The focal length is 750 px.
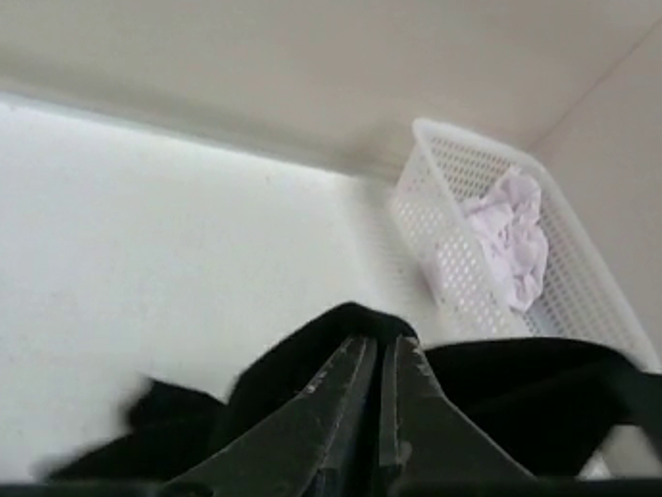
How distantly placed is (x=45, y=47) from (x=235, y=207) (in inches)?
8.50

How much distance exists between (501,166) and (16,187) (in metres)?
0.588

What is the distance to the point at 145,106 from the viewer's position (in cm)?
75.9

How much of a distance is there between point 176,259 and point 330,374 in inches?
22.06

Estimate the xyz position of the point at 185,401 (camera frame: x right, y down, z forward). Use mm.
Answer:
(-108, 115, 573)

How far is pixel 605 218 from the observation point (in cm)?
92.3

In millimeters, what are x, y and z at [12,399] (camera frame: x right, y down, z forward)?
(-206, 99, 506)

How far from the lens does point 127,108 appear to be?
749mm

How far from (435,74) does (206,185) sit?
292mm

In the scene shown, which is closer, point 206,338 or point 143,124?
point 206,338

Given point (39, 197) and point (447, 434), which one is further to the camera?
point (39, 197)

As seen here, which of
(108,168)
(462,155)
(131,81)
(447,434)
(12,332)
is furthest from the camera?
(462,155)

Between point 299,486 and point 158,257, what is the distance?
0.596 m

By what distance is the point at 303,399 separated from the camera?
107 millimetres

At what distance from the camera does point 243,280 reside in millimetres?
691

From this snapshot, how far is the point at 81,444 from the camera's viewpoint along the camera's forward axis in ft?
1.681

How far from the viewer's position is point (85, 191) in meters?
0.654

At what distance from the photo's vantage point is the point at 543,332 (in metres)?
0.922

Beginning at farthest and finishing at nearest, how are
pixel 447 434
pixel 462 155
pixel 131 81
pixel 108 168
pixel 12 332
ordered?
pixel 462 155 > pixel 131 81 > pixel 108 168 > pixel 12 332 > pixel 447 434

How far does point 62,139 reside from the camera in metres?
0.677

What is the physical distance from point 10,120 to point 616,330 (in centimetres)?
68.1

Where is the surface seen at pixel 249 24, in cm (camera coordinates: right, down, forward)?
(-7.5, -21.0, 71.9)

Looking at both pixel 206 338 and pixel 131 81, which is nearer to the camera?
pixel 206 338
